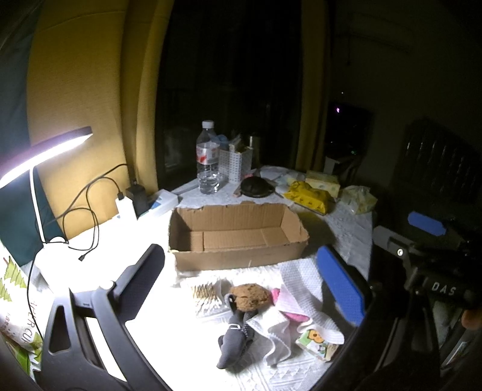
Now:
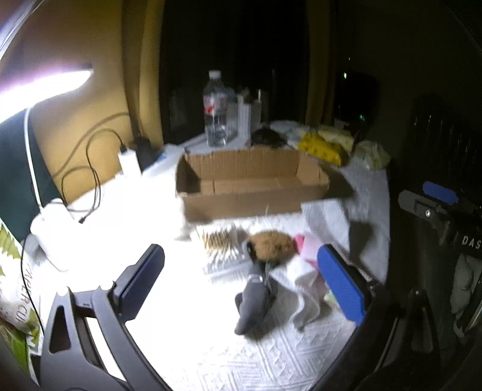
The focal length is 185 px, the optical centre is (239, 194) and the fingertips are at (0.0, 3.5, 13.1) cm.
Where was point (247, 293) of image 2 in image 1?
[227, 338]
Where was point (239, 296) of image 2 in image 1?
[221, 338]
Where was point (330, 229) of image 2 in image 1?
[304, 284]
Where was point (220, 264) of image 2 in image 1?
[206, 311]
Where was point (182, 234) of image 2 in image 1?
[173, 283]
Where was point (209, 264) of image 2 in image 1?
[197, 311]
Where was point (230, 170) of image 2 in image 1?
[218, 223]
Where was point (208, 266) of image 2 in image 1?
[195, 313]
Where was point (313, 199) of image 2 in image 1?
[290, 258]
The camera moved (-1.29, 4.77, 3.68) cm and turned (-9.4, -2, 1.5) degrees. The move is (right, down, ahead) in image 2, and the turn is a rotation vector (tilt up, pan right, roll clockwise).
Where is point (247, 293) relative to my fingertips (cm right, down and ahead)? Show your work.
In image 1: (227, 338)
Lens distortion: too large to triangulate
Estimated depth ~ 17.3 cm
Right of the camera ~ 0.8 cm
Down from the camera ~ 10.5 cm
From the fingertips = (right, down, depth) - fingertips = (0.8, 10.5, 17.3) - (0.0, 3.5, 13.1) = (0.8, 7.0, 4.2) cm
Between the fingers? no
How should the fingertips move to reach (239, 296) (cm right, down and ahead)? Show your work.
In image 1: (221, 338)
Lens distortion: too large to triangulate
Estimated depth ~ 20.3 cm
Right of the camera ~ 0.0 cm
Down from the camera ~ 12.6 cm
From the fingertips = (right, down, depth) - fingertips = (0.0, 12.6, 20.3) - (0.0, 3.5, 13.1) = (0.0, 9.1, 7.2) cm
Between the fingers? no
